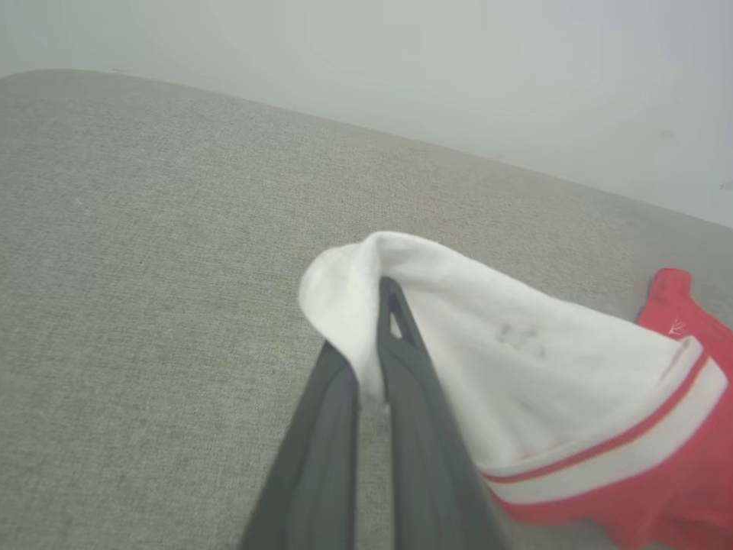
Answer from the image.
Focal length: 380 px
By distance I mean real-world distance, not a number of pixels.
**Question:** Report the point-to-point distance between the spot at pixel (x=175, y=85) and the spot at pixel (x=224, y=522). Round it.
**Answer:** approx 45 centimetres

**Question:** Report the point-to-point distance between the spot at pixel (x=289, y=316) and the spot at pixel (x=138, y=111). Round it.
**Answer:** approx 28 centimetres

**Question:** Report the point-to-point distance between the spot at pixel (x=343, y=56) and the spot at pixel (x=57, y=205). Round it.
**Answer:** approx 45 centimetres

